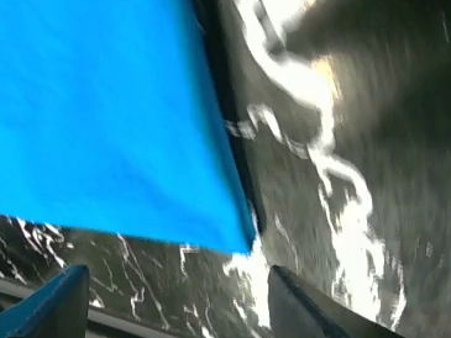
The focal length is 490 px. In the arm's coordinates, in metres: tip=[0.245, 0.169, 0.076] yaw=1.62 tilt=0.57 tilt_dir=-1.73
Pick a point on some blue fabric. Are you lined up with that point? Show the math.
Blue fabric: at (33, 41)
Where the gripper would land: (267, 164)
Offset right in the picture ≈ -0.098 m
Offset up in the picture ≈ 0.034 m
Picture right, in the arm's axes = (cos(yaw), sin(yaw)) = (cos(1.62), sin(1.62)) = (-0.049, 0.999)
Picture up, in the arm's axes = (-sin(yaw), cos(yaw)) = (-0.999, -0.049)
Move = offset right * picture right + offset up * picture up = -0.098 * (-0.049, 0.999) + 0.034 * (-0.999, -0.049) = (-0.029, -0.100) m
Goal = tip + move = (0.245, 0.169) + (-0.029, -0.100) = (0.216, 0.069) m
Distance to move = sqrt((-0.029)^2 + (-0.100)^2) = 0.104 m
Lined up (within 0.02 m)? 0.104 >= 0.02, so no
